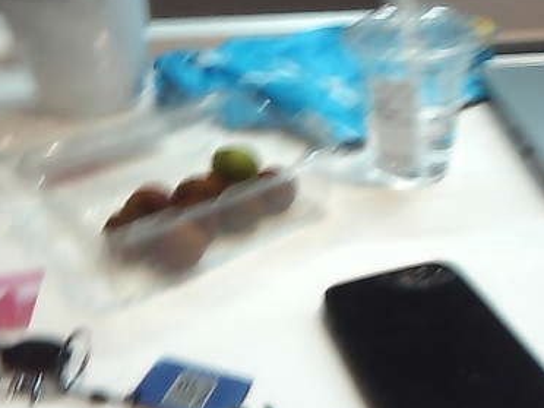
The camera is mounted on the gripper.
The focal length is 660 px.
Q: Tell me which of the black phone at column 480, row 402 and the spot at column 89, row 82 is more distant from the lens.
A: The farther one is the spot at column 89, row 82.
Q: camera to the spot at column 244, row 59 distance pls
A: It's roughly 61.2 cm from the lens.
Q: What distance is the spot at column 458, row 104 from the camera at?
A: About 44.8 cm.
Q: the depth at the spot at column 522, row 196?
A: Roughly 44.7 cm.
